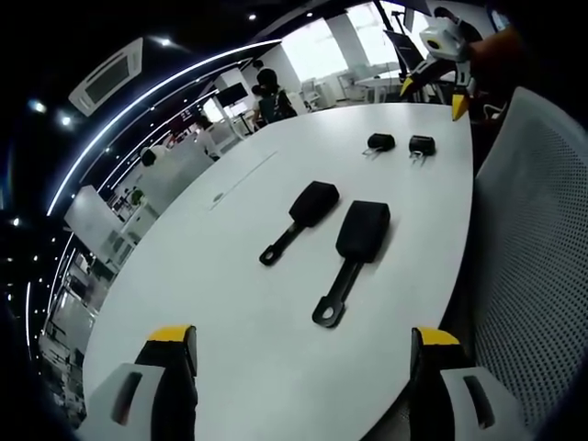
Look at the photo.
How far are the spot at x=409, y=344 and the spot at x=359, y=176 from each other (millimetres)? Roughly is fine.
approximately 274 mm
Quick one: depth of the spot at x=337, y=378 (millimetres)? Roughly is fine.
approximately 143 mm
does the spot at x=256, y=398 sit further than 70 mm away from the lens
yes
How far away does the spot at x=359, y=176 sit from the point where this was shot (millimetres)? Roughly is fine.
approximately 323 mm
